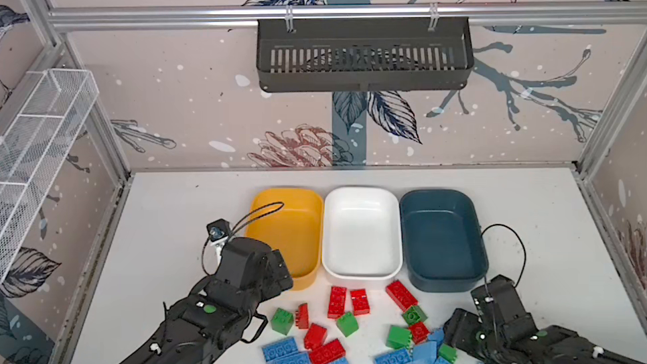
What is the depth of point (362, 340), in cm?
94.1
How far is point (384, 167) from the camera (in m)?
1.277
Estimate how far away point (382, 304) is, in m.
0.987
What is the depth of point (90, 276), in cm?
109.6
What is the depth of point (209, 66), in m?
1.065
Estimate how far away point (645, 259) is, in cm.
104.5
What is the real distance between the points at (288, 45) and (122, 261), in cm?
58.3
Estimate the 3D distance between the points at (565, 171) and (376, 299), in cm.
63.3
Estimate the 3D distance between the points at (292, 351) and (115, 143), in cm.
69.6
